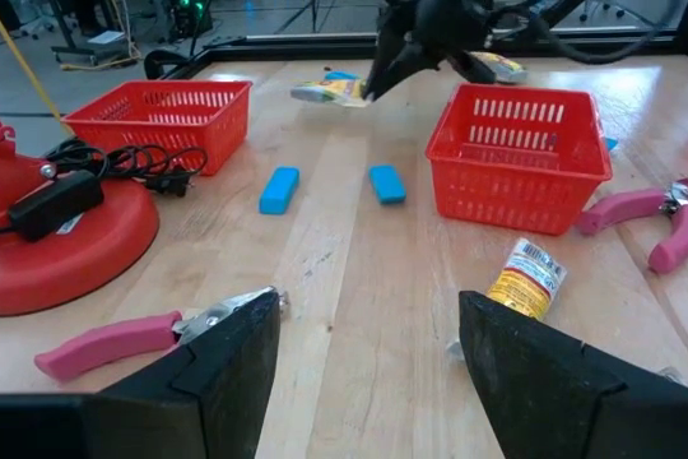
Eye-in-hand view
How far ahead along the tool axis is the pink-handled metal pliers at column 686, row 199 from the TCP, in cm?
19.0 centimeters from the fingertips.
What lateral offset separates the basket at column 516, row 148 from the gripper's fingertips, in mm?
Best guess: 166 millimeters right.
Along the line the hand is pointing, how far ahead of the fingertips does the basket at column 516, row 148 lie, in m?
Around 0.296 meters to go.
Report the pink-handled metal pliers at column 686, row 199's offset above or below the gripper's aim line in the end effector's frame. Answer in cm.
Shift 2.1 centimeters down.
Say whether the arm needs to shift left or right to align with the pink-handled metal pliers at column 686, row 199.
right
